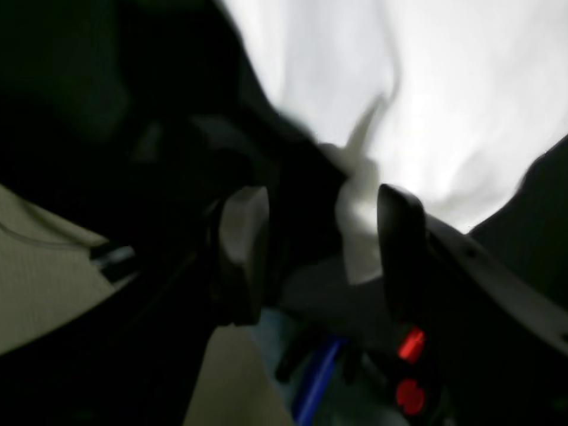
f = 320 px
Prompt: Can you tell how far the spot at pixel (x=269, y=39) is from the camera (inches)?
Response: I'd estimate 5.2 inches.

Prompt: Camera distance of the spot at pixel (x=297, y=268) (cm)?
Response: Roughly 18.0 centimeters.

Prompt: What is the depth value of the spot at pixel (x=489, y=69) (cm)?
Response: I'd estimate 15.3 centimeters.

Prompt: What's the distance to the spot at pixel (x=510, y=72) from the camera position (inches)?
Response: Close to 6.2 inches.

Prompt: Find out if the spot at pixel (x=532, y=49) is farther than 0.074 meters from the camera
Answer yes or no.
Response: Yes

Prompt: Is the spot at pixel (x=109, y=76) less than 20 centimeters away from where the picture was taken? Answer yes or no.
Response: Yes

